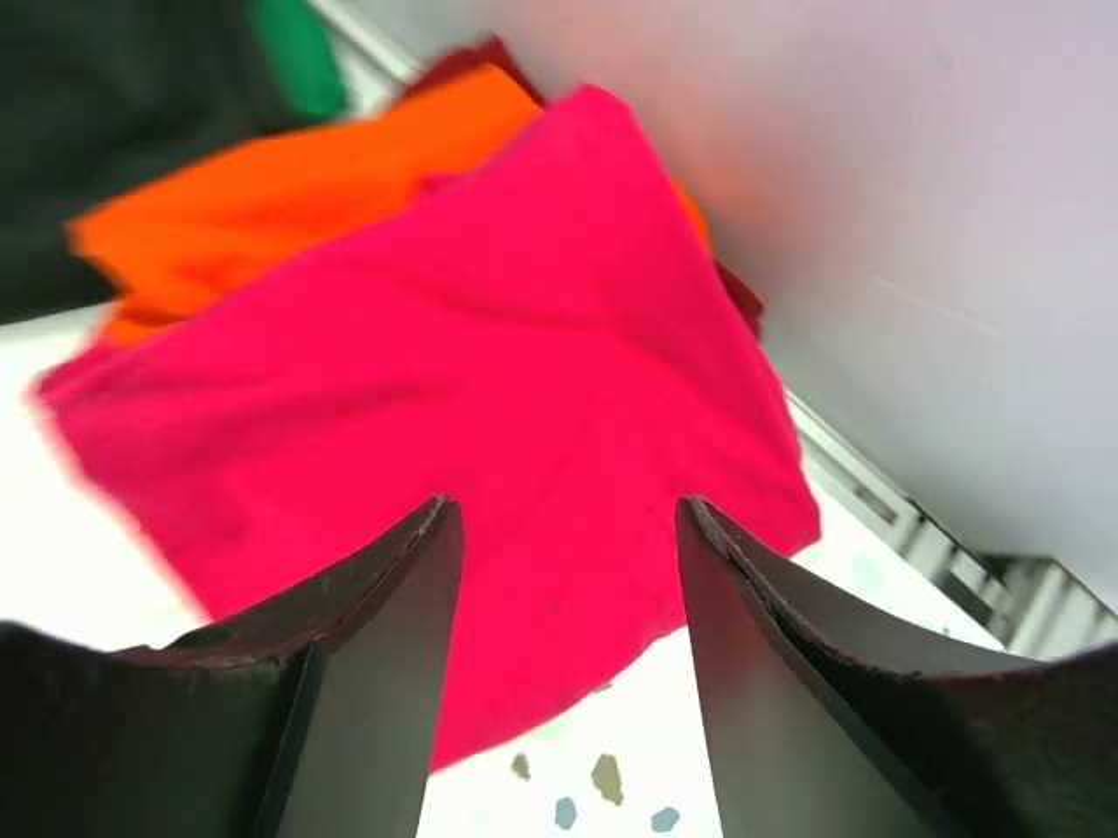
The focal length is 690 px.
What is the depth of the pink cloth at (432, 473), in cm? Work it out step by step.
Actual size ≈ 22.7 cm
Edge pixels: (200, 600), (734, 309)
Size in pixels = √((734 − 200)² + (600 − 309)²) = 608 px
Distance = focal length × actual size / size in pixels = 690 × 22.7 / 608 = 25.8 cm
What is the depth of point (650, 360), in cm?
27.8
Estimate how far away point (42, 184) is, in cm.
25.0
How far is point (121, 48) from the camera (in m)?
0.26
